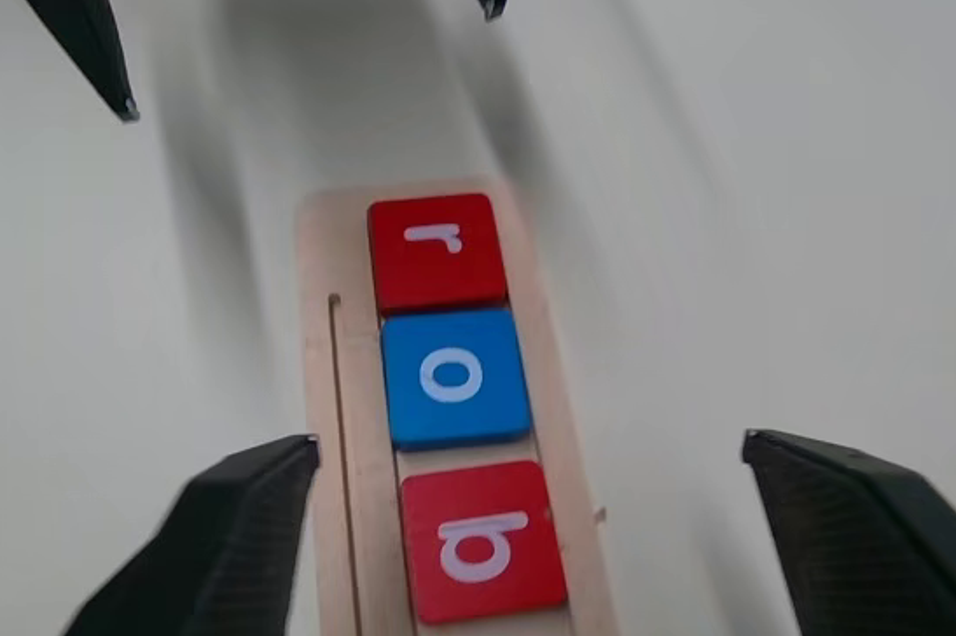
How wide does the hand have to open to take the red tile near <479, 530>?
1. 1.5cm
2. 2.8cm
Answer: 2.
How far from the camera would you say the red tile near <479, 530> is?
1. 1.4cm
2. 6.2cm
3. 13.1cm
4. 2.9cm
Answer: 3.
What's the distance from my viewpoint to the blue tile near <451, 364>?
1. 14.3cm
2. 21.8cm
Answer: 1.
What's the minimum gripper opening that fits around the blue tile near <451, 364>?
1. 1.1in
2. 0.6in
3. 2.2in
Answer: 1.
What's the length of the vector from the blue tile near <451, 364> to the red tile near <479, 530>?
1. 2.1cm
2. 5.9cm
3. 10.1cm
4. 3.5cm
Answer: 4.
